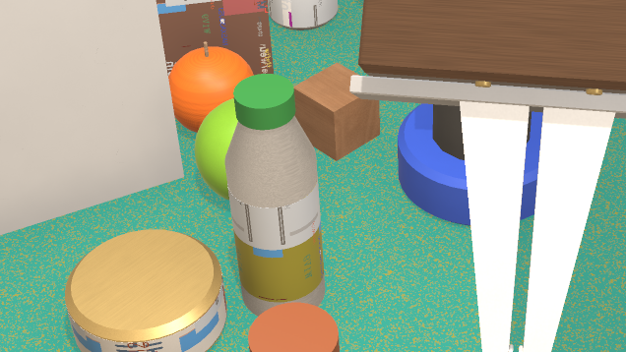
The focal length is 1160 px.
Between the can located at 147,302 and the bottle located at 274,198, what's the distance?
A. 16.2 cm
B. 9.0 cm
B. 9.0 cm
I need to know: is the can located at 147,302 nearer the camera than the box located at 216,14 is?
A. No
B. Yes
B. Yes
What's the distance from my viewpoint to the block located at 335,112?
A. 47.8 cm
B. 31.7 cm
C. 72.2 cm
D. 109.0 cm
C. 72.2 cm
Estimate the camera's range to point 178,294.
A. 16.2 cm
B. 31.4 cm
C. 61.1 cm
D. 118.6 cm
C. 61.1 cm
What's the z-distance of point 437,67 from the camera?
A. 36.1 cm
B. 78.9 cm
A. 36.1 cm
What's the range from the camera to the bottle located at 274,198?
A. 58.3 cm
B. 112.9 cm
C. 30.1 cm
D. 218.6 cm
A. 58.3 cm
